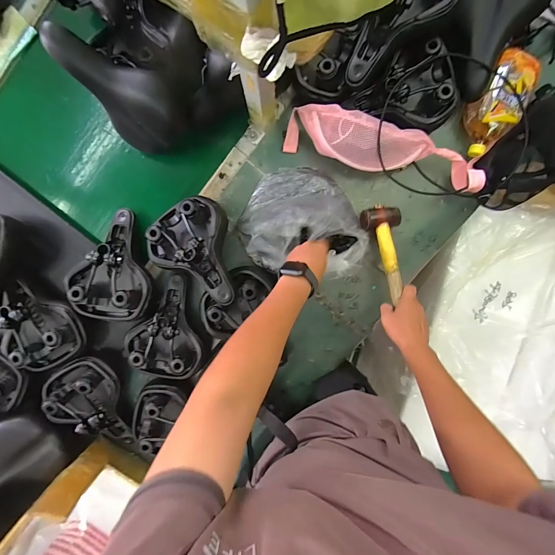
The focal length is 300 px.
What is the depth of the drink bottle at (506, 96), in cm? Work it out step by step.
Opposite edges: (534, 56), (467, 156)
Physical size: about 26.6 cm
Apparent size = sqrt((534 - 467)^2 + (156 - 56)^2) = 120 px
Depth = focal length * physical size / apparent size = 300 * 26.6 / 120 = 66.5 cm
